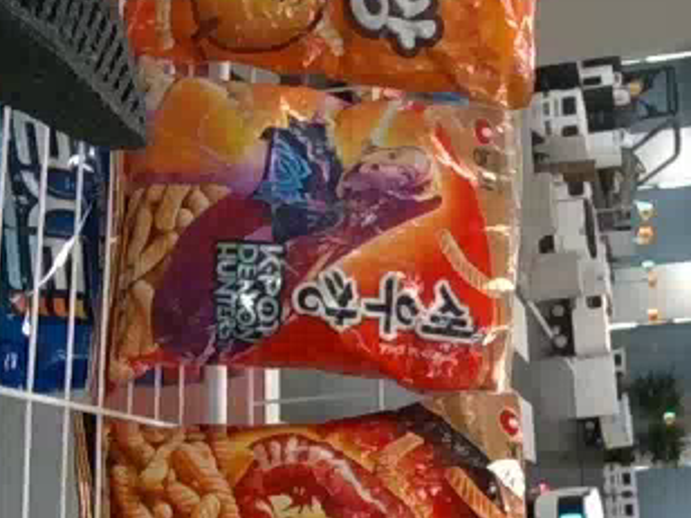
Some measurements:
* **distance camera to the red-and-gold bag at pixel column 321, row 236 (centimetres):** 42.8
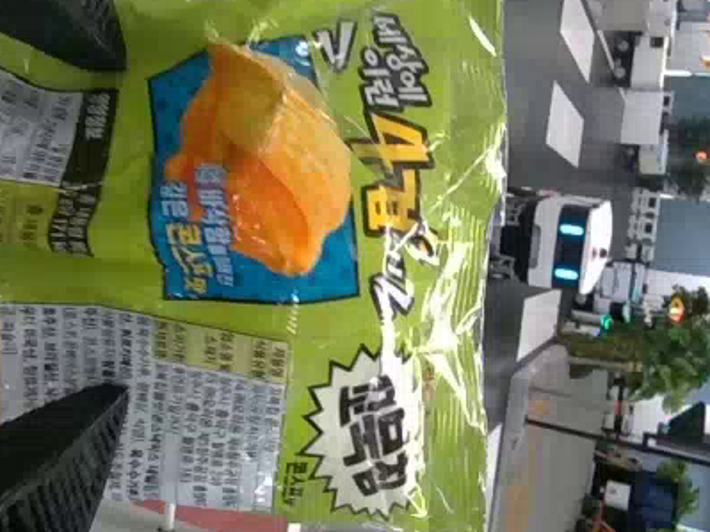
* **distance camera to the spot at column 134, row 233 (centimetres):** 16.5
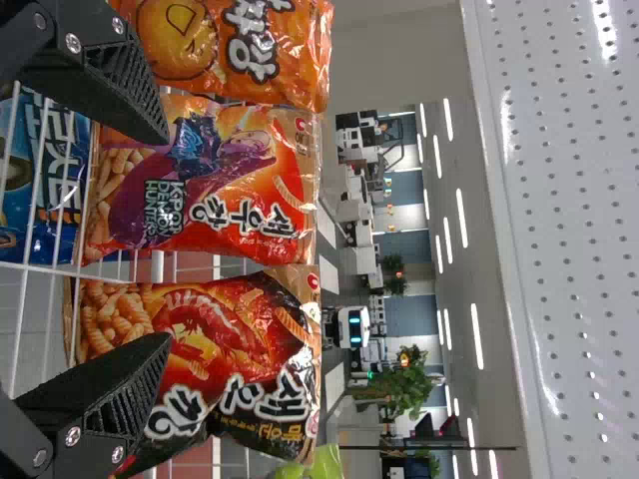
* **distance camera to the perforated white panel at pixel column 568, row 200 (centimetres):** 35.3
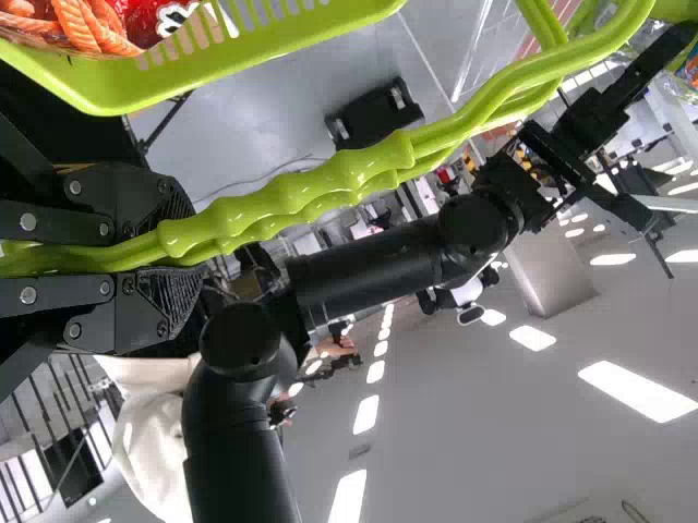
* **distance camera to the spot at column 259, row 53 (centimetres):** 32.2
